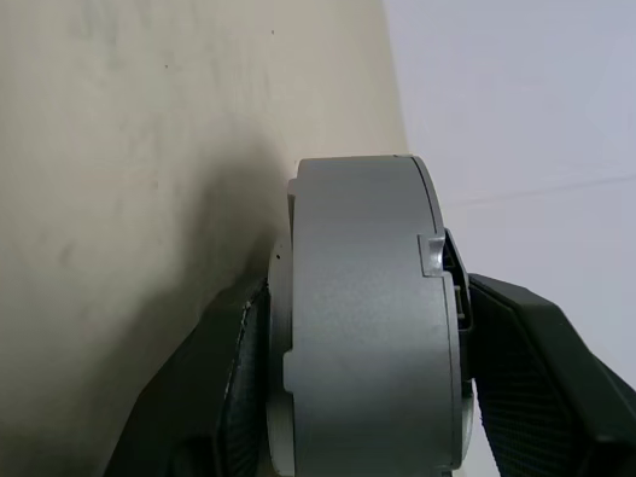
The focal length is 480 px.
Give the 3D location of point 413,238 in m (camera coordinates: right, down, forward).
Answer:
(0.017, 0.000, 0.085)

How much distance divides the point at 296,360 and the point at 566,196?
613 mm

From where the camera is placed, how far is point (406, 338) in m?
0.075

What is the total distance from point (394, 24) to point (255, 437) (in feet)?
1.942

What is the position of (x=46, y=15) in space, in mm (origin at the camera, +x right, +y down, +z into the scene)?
(-44, -37, 77)

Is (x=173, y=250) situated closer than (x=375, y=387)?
No

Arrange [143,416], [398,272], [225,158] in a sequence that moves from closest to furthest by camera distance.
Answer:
1. [143,416]
2. [398,272]
3. [225,158]

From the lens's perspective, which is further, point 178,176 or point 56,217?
point 178,176

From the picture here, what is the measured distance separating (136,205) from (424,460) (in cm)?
6.7

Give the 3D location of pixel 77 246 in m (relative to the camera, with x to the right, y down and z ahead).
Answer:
(-0.038, 0.001, 0.075)

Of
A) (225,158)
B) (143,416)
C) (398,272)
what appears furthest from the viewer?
(225,158)

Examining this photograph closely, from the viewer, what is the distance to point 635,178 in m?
0.576

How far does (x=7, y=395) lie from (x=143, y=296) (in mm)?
28

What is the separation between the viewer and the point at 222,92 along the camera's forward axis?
0.129 meters

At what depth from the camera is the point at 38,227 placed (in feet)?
0.226

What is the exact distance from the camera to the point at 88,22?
0.279ft

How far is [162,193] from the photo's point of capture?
0.096 m

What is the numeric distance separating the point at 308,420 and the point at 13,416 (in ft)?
0.134

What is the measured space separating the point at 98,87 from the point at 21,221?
0.030m

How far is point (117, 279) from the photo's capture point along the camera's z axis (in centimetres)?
8.1

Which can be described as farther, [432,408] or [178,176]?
[178,176]

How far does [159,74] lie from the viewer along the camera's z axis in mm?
102

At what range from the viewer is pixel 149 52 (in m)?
0.100
